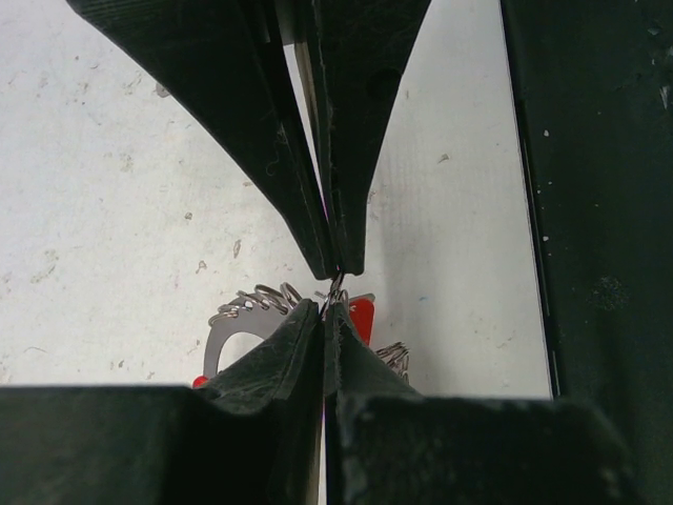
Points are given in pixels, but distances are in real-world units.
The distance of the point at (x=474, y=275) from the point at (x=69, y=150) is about 0.309 metres.
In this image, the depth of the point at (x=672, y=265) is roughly 0.189 metres.
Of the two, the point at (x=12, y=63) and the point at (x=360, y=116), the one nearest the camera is the point at (x=360, y=116).
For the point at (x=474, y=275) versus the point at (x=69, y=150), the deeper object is the point at (x=69, y=150).
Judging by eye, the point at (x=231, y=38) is 0.078 metres from the camera.
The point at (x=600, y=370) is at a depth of 0.183 metres.
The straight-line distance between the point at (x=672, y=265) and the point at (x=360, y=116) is 0.165 metres.
